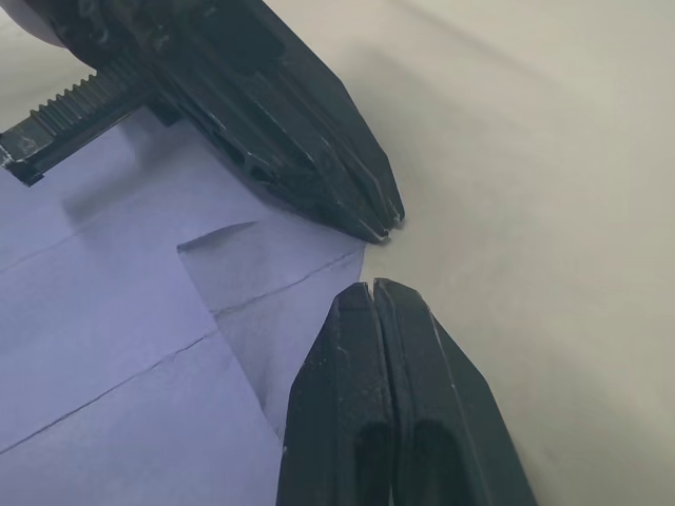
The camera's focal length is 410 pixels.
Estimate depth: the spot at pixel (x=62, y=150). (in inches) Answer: Around 4.2 in
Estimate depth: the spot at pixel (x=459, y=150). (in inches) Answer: Around 5.1 in
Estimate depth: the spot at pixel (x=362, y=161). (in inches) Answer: Around 4.0 in
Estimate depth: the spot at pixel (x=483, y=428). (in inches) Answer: Around 2.3 in
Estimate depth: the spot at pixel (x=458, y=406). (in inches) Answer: Around 2.3 in
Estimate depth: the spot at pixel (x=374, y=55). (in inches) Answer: Around 6.2 in
